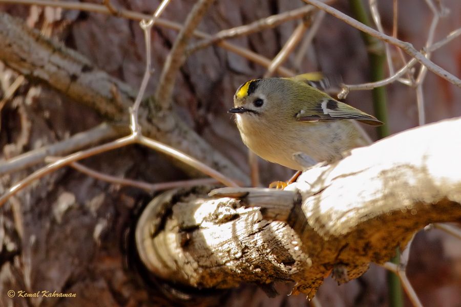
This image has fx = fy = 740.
How broad is the goldcrest bird @ (296, 121)? Answer in cm.
4.6 centimeters
